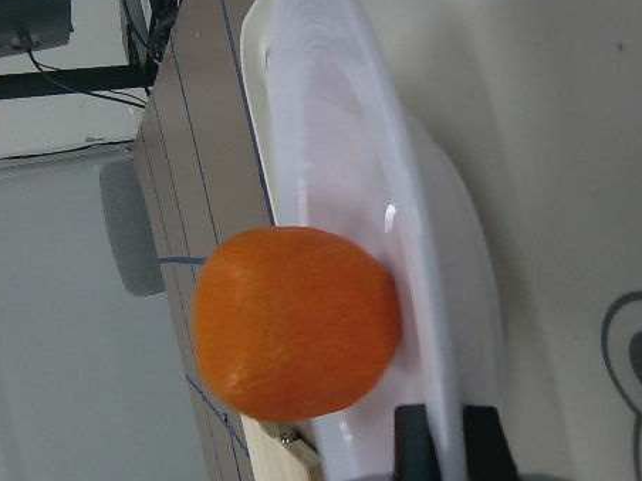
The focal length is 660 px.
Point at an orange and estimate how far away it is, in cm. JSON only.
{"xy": [297, 324], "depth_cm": 17.4}
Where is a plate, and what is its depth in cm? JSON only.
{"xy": [321, 111], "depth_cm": 24.1}
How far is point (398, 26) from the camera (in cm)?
23.9
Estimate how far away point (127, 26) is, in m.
1.092
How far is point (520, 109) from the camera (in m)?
0.187
